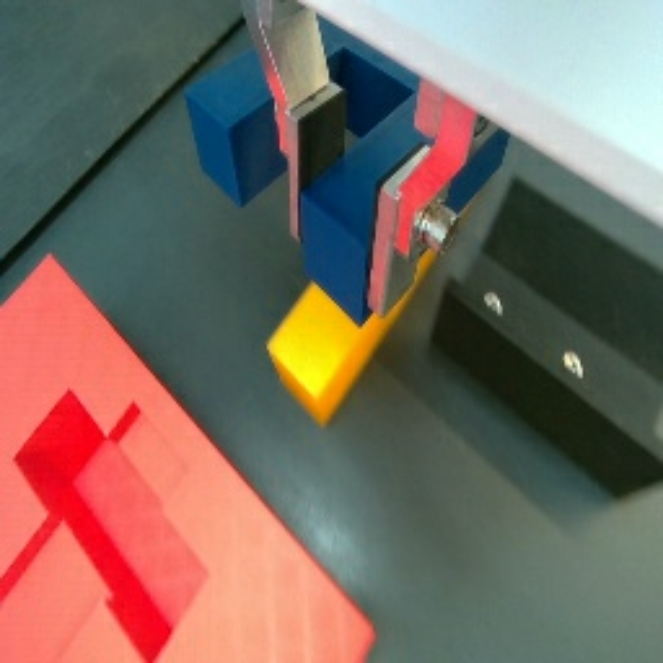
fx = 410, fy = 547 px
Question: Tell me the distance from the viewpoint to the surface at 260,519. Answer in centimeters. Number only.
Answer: 17.4

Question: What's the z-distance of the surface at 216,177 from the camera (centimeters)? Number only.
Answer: 18.4

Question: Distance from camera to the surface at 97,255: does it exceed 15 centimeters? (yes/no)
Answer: yes

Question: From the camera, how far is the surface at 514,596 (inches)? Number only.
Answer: 8.0

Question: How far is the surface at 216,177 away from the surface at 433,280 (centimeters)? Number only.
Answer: 15.0

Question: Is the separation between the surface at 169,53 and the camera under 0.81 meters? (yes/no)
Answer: yes

